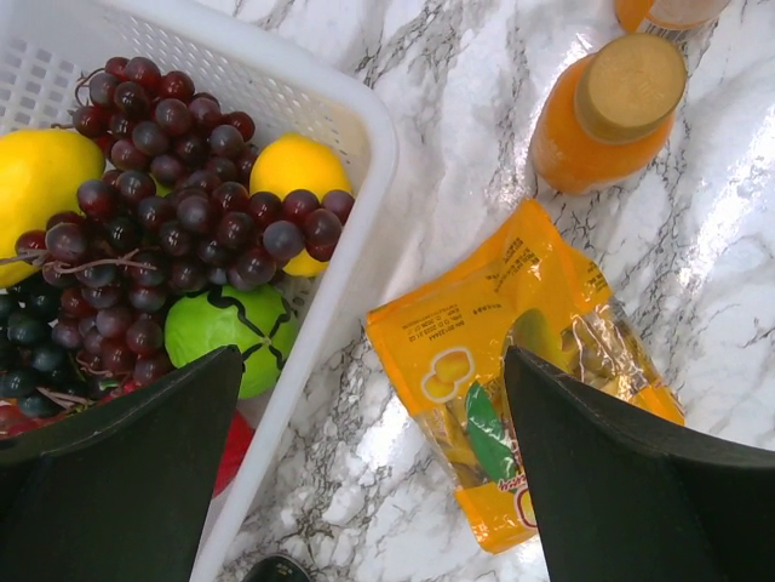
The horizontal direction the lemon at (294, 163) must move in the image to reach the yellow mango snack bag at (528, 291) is right.
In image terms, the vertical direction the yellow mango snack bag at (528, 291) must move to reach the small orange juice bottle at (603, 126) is up.
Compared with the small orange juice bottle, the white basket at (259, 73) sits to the left in the photo.
